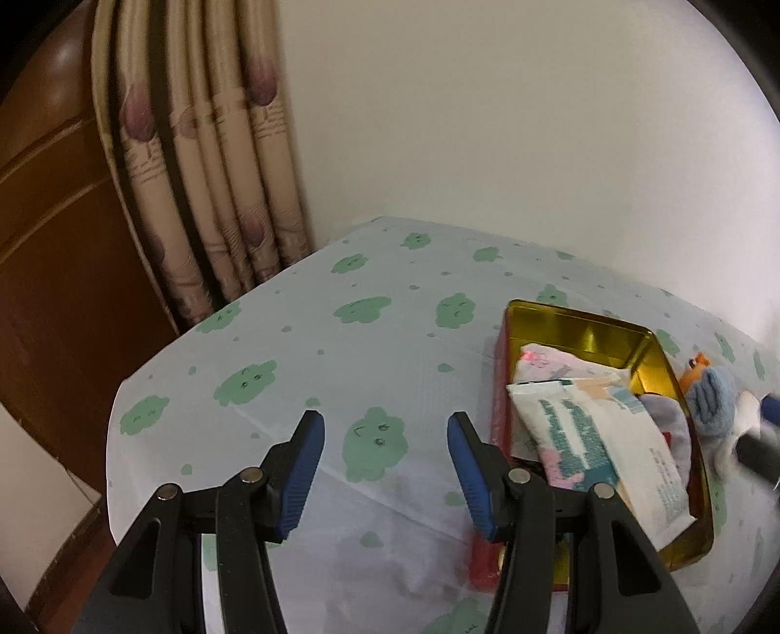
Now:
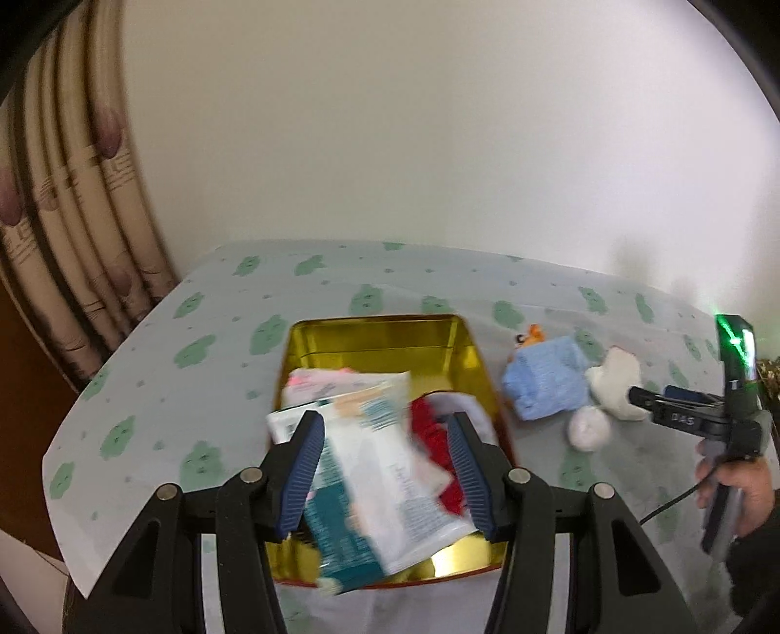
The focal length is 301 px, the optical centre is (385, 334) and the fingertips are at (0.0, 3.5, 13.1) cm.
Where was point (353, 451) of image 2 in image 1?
[618, 432]
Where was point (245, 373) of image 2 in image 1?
[433, 344]
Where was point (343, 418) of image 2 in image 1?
[595, 400]
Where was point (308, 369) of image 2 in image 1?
[542, 346]
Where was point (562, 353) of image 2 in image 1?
[730, 380]
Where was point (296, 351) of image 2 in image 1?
[511, 329]
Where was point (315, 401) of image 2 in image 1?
[558, 380]
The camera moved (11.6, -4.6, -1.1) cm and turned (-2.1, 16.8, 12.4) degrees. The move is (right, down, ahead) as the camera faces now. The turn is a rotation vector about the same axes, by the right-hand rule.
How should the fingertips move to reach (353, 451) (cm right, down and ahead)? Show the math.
In image 1: (618, 432)
Lens distortion: too large to triangulate
Estimated depth ≈ 18.3 cm
Right of the camera ≈ -2.1 cm
Down from the camera ≈ 7.5 cm
Offset = (right, down, depth) - fingertips = (-2.1, 7.5, 18.3) - (0.0, 3.5, 13.1) = (-2.1, 4.0, 5.2) cm
Between the fingers? no
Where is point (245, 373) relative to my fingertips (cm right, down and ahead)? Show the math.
In image 1: (433, 344)
Lens distortion: too large to triangulate
Estimated depth ≈ 30.8 cm
Right of the camera ≈ -15.6 cm
Down from the camera ≈ 4.4 cm
Offset = (right, down, depth) - fingertips = (-15.6, 4.4, 30.8) - (0.0, 3.5, 13.1) = (-15.6, 0.9, 17.7) cm
Between the fingers? no
